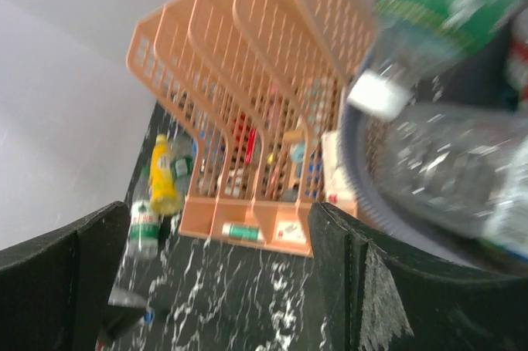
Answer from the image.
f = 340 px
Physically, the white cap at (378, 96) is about 1.2 in in length.
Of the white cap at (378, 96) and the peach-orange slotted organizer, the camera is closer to the white cap.
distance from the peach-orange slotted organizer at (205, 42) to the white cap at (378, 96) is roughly 12.5 in
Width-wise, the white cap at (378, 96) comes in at 0.8 in.
